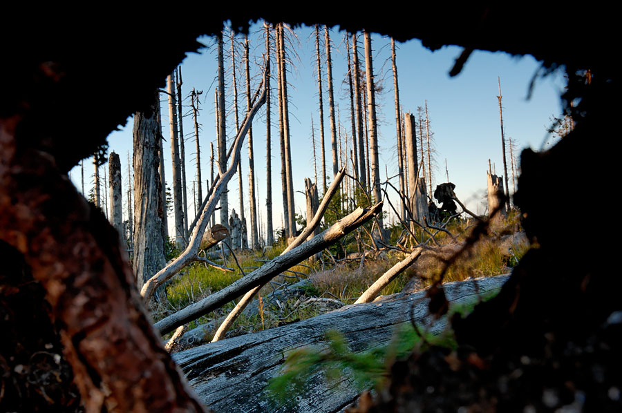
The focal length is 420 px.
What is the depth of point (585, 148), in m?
1.93
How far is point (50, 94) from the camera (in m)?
1.95
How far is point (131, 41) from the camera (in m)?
2.05
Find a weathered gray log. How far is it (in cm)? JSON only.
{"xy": [269, 269], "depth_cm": 412.3}
